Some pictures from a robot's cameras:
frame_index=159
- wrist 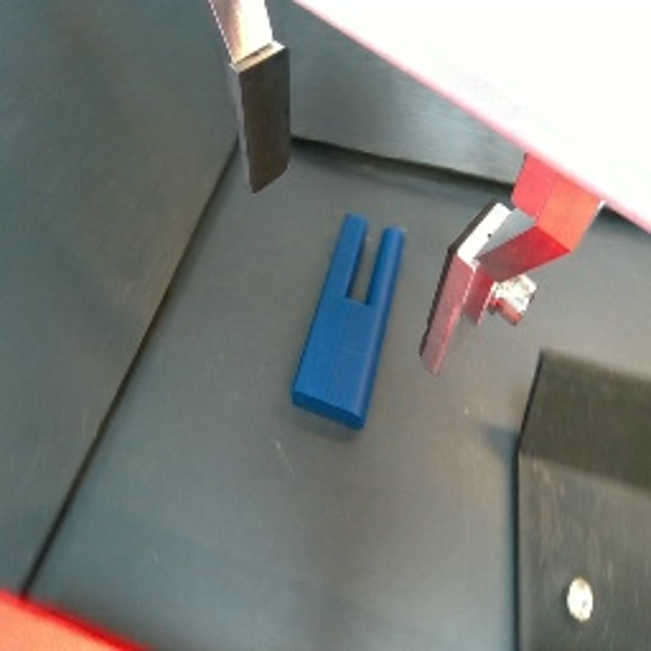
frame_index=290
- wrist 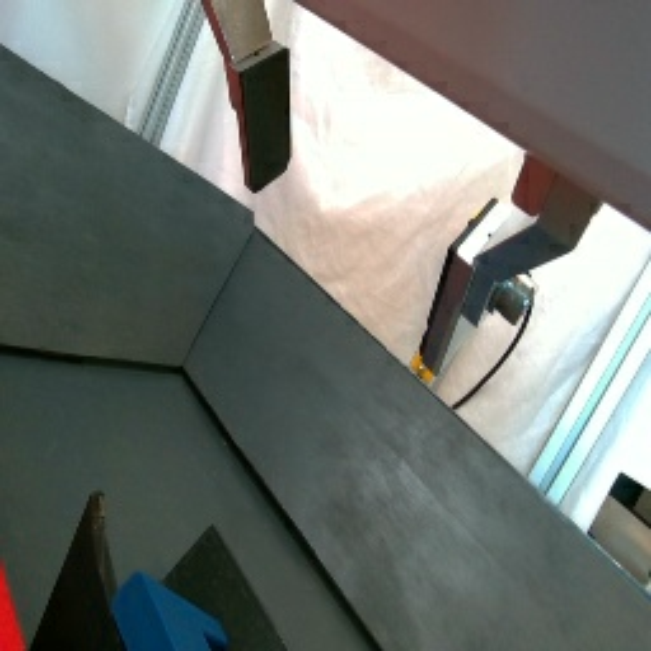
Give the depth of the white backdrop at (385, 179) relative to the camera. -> 623 millimetres
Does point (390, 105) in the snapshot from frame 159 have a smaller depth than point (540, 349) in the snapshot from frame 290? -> Yes
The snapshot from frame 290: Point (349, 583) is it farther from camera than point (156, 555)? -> Yes
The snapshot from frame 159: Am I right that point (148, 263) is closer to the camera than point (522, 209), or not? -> No
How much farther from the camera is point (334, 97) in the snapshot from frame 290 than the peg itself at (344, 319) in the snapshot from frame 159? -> 484 millimetres
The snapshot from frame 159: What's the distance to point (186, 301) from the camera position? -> 244 millimetres
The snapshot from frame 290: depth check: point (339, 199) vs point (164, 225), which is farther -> Point (339, 199)
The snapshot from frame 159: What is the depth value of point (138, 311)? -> 223 millimetres
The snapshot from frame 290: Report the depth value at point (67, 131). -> 395 millimetres
